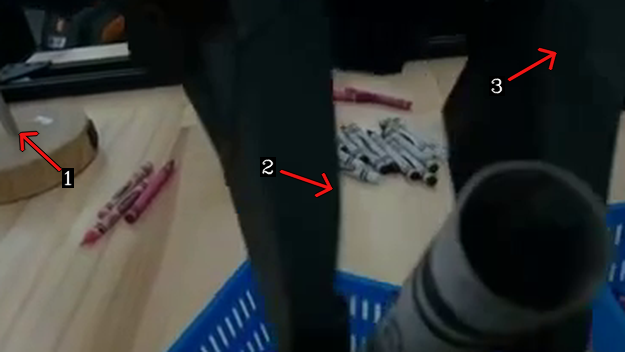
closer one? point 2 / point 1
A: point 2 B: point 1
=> A
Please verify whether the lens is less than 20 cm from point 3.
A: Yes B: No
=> A
